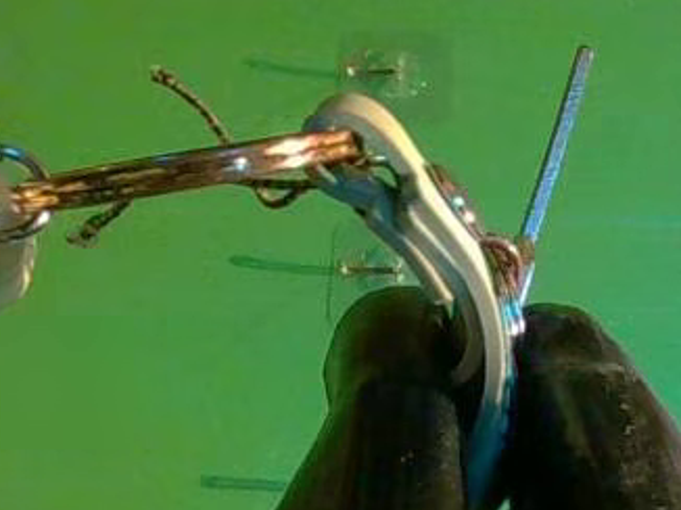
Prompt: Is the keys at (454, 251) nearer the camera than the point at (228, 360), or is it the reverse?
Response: keys at (454, 251)

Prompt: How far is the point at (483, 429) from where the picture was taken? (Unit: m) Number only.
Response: 0.077

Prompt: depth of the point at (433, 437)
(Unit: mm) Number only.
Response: 67

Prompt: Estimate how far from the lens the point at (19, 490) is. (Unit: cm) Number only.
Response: 33.8

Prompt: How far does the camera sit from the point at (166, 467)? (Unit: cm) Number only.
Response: 33.5

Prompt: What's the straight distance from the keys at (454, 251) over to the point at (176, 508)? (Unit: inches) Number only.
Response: 11.0

